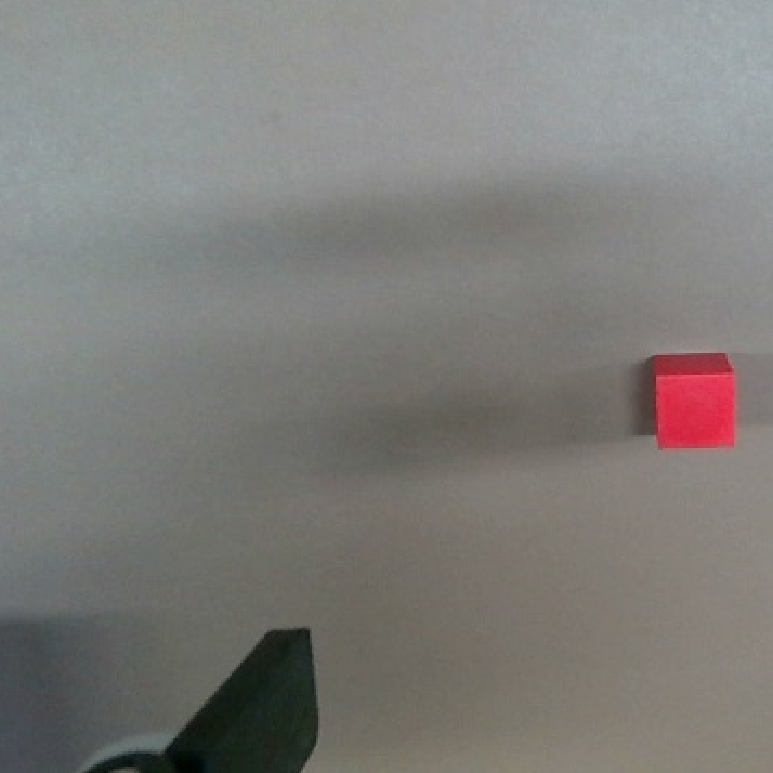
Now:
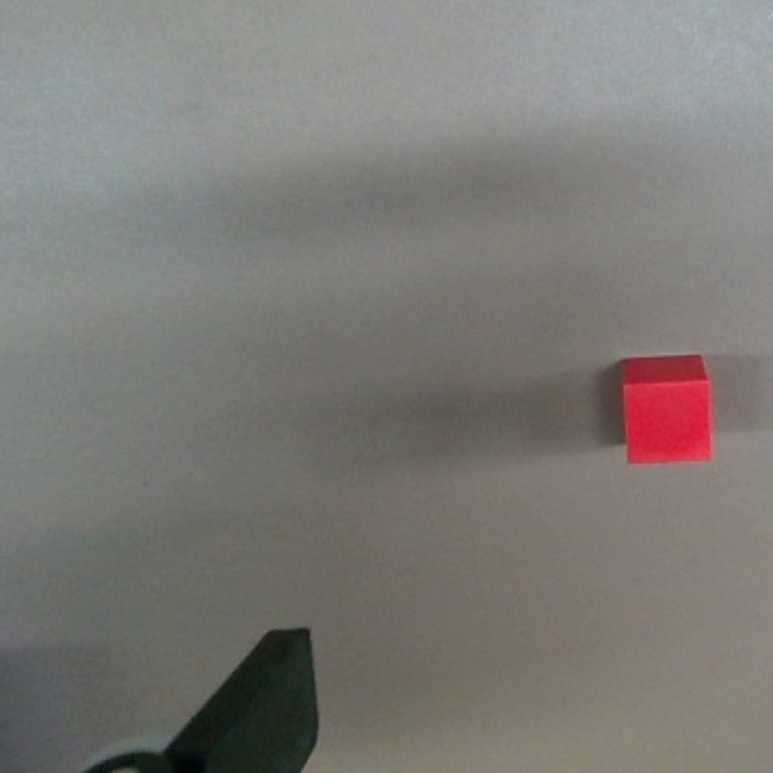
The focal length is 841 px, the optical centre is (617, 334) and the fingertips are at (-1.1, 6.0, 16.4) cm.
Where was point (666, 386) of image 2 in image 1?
[696, 379]
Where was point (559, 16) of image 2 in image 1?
[607, 44]
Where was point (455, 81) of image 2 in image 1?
[509, 100]
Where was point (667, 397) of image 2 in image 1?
[697, 388]
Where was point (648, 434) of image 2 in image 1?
[678, 422]
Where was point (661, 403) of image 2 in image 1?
[691, 394]
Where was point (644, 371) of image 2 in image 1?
[674, 366]
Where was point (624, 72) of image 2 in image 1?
[663, 95]
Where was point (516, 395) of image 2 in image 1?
[553, 387]
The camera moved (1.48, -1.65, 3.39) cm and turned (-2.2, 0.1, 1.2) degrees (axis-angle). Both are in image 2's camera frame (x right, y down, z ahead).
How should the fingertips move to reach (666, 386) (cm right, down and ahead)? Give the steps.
Match in image 1: (696, 379)
Lens distortion: small
Without the rotation = (696, 379) rotated by (2.2, -0.1, -1.2) degrees = (695, 345)
Shift in y = 345 - 386 = -41 px
Pixels from centre = 345 - 334 = 11 px
Depth = (focal length * move down - pixels from centre * move ahead) / shift = (841 * (-1.65) - 11 * 3.39) / (-41) = (-1387.65 - 37.29) / (-41) = -1424.94 / (-41) = 34.8 cm
Right of the camera = (x - centre x) * depth / focal length = (666 - 617) * 34.8 / 841 = 2.0 cm
Down from the camera = (y - centre y) * depth / focal length = (386 - 334) * 34.8 / 841 = 2.2 cm
Offset = (right, down, depth) - fingertips = (2.0, 2.2, 34.8) - (-1.1, 6.0, 16.4) = (3.1, -3.8, 18.4) cm
Between the fingers? no
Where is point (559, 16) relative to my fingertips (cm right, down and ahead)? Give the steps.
Match in image 1: (607, 44)
Lens distortion: small
Without the rotation = (607, 44) rotated by (2.2, -0.1, -1.2) degrees = (599, 8)
Shift in x = 599 - 559 = 40 px
Pixels from centre = 599 - 617 = -18 px
Depth = (focal length * move right - pixels from centre * move ahead) / shift = (841 * 1.48 - (-18) * 3.39) / 40 = (1244.68 - (-61.02)) / 40 = 1305.7 / 40 = 32.6 cm
Right of the camera = (x - centre x) * depth / focal length = (559 - 617) * 32.6 / 841 = -2.2 cm
Down from the camera = (y - centre y) * depth / focal length = (16 - 334) * 32.6 / 841 = -12.3 cm
Offset = (right, down, depth) - fingertips = (-2.2, -12.3, 32.6) - (-1.1, 6.0, 16.4) = (-1.1, -18.3, 16.2) cm
Between the fingers? no
